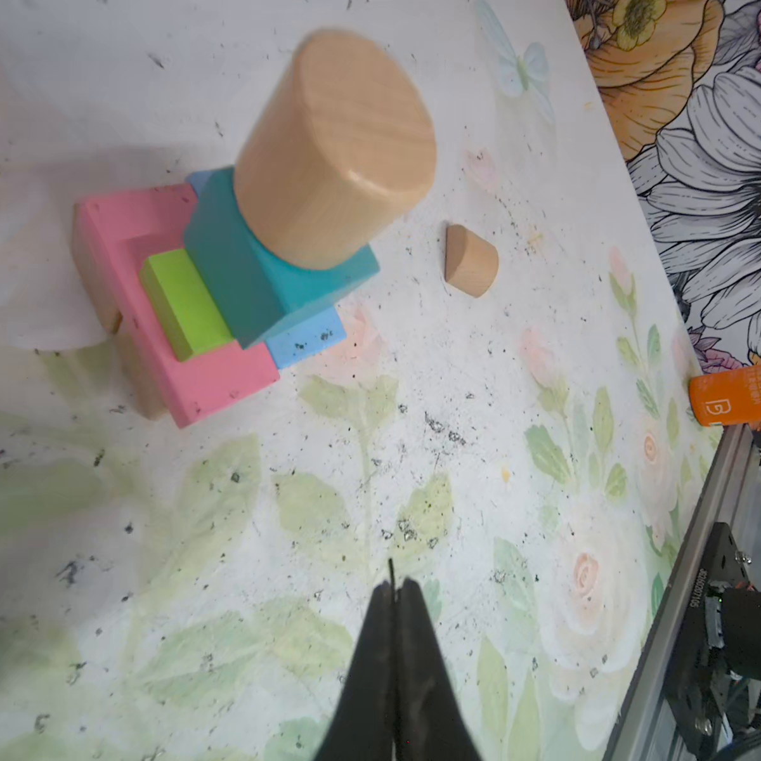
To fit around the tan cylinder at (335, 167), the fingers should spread 0.029 m.
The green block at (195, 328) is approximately 0.014 m in width.
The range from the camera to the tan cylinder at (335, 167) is 0.065 m.
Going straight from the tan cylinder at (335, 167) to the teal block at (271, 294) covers 0.032 m.
